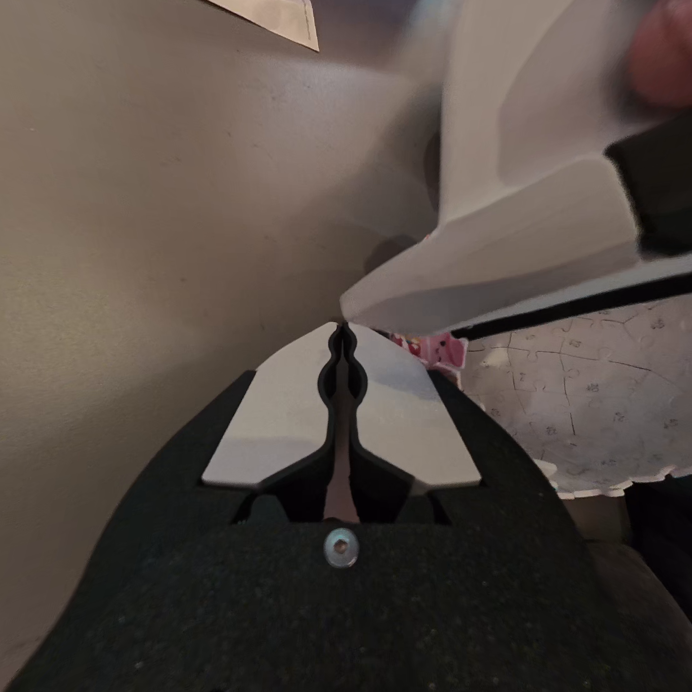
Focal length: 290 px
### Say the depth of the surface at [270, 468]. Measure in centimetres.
6.6 cm

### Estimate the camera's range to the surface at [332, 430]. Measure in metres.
0.075 m

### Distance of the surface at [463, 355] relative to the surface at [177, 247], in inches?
4.9 in

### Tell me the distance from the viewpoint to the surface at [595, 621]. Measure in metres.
0.044 m

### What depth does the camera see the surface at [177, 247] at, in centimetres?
12.4 cm

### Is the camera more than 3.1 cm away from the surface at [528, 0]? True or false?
True

